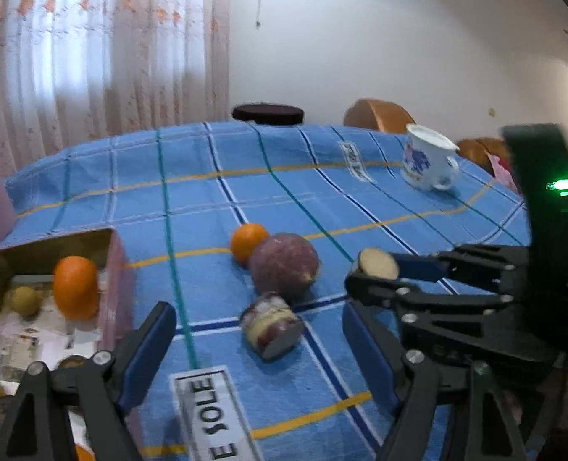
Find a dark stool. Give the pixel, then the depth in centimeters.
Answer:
(268, 113), 187.9 centimeters

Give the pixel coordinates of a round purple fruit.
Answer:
[283, 265]

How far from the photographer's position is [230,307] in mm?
179

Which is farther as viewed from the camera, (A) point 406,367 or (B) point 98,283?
(B) point 98,283

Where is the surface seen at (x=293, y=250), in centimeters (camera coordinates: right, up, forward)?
(0.7, -1.3, 17.4)

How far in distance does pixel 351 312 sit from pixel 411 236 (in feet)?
0.706

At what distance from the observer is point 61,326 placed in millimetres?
132

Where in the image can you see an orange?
(248, 240)

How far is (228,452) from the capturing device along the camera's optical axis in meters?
0.095

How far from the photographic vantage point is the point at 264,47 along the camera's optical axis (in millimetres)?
2008

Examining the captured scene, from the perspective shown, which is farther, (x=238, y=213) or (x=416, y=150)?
(x=416, y=150)

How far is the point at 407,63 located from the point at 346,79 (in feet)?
2.221

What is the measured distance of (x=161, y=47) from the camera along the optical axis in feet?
3.853

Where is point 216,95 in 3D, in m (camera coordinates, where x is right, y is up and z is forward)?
(-0.592, 1.242, 2.058)

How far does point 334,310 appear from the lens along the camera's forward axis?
0.187m

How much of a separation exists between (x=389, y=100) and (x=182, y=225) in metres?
2.575

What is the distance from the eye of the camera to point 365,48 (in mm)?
1901

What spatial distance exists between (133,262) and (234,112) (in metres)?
1.988

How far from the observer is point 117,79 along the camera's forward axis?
0.941 meters

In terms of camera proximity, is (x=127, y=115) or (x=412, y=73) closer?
(x=127, y=115)

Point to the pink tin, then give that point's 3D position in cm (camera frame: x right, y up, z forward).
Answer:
[114,286], at (-10.6, -3.5, 13.4)
